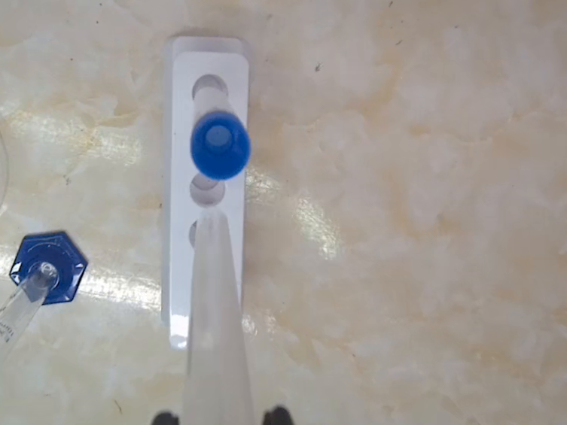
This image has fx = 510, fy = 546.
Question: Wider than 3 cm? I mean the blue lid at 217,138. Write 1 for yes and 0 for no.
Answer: 0

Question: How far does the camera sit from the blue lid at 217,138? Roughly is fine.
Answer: 13 cm or so.

